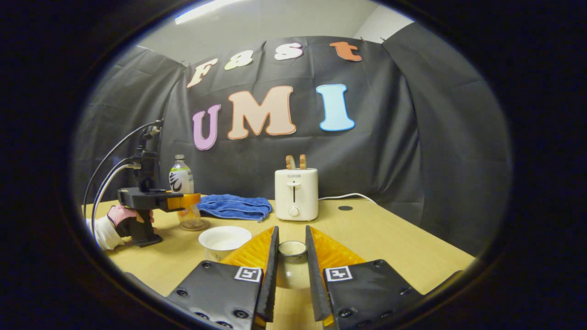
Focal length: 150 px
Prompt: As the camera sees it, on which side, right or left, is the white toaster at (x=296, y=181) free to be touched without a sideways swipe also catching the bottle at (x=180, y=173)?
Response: right

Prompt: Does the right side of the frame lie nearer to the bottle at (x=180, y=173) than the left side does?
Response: no

